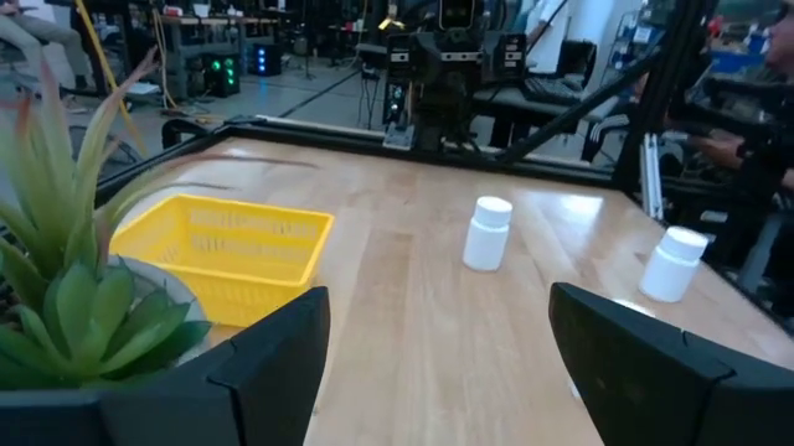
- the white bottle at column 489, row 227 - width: 3.9 centimetres
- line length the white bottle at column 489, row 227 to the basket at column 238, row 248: 24.2 centimetres
